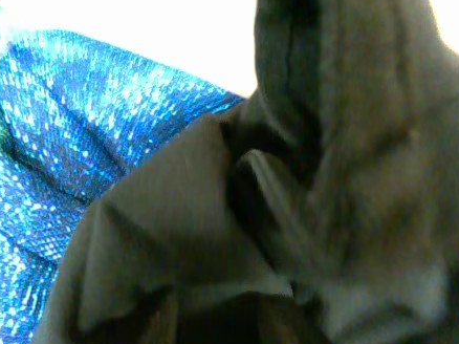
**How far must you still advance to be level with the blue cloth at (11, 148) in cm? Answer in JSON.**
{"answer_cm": 5.6}

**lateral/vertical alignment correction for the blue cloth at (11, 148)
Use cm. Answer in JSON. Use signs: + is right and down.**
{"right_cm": -8.3, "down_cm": -2.5}

